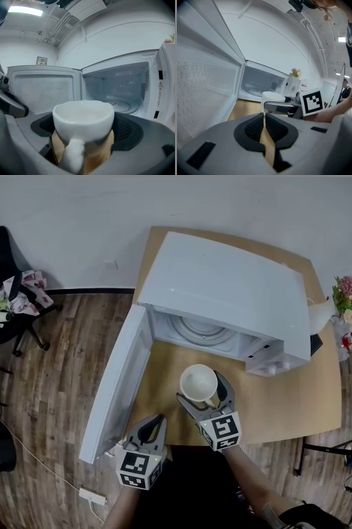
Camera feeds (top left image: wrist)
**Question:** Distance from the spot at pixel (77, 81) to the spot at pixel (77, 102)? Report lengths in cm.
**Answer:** Approx. 18.2 centimetres.

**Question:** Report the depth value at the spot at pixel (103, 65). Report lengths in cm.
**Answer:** Approx. 18.4 centimetres.

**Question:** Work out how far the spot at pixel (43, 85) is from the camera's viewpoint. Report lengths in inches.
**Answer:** Approx. 6.7 inches.

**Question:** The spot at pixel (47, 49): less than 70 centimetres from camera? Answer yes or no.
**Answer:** No.

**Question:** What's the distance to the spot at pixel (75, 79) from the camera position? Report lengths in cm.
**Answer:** Approx. 26.4 centimetres.

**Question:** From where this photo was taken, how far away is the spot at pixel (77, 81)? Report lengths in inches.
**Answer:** Approx. 10.8 inches.

